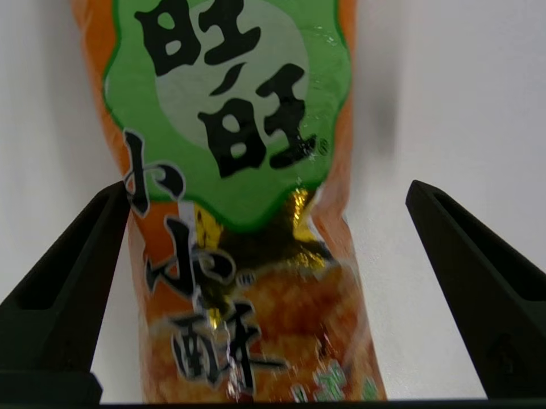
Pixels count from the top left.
[request] Is the bag at <240, 227> or the spot at pixel <91, 117> the nearer one? Use a full sentence.
[reply] Checking the bag at <240, 227> against the spot at pixel <91, 117>, the one with less depth is the bag at <240, 227>.
[request] Estimate the true distance between the spot at pixel <375, 74> and the bag at <240, 227>. (in centimeters) Use a full sentence.
[reply] The bag at <240, 227> lies at a distance from the spot at pixel <375, 74> of about 8.7 centimeters.
[request] From the spot at pixel <460, 100>, how far is the spot at pixel <277, 180> (centimeters)? Use a full sentence.
[reply] The spot at pixel <460, 100> and the spot at pixel <277, 180> are 9.5 centimeters apart.
